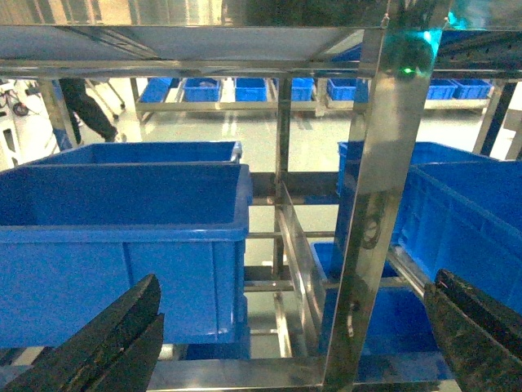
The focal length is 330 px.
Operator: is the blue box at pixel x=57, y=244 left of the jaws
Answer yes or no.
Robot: yes
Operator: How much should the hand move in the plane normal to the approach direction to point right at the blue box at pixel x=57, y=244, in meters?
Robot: 0.244 m left; 0.157 m down
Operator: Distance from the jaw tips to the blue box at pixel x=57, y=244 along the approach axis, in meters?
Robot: 0.221 m
